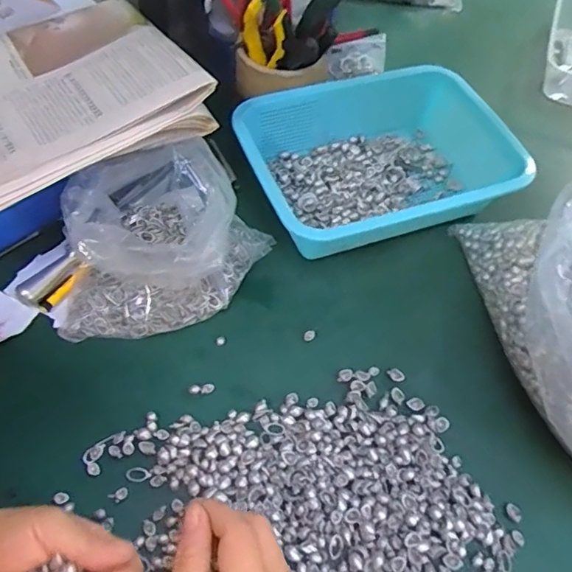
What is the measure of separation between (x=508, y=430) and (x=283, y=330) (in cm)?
21.0

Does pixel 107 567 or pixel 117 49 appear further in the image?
pixel 117 49

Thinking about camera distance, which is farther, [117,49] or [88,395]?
[117,49]

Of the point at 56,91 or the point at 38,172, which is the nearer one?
the point at 38,172

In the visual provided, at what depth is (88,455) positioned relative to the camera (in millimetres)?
416

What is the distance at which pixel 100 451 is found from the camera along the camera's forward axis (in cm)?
42.0

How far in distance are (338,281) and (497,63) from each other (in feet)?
1.542

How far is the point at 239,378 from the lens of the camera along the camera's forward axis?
0.466 metres

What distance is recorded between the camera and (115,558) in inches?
12.24

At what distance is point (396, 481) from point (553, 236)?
0.222 meters

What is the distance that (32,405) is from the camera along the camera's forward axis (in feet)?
1.441

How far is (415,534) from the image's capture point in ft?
1.302

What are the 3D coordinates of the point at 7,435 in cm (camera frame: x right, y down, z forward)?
(-21.4, 11.5, 41.9)

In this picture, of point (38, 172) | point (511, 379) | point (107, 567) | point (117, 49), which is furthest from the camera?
point (117, 49)

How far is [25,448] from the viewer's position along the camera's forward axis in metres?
0.414

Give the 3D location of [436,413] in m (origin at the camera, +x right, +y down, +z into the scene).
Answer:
(0.126, 0.108, 0.458)

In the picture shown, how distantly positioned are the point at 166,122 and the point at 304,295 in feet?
0.662

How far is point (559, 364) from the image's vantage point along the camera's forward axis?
1.369 ft

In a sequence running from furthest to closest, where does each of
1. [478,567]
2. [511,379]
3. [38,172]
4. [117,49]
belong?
[117,49]
[511,379]
[38,172]
[478,567]

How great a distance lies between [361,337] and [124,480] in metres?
0.233

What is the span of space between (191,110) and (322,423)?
0.299 m

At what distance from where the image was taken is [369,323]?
509 mm

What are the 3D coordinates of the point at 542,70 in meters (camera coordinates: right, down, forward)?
(0.351, -0.295, 0.746)
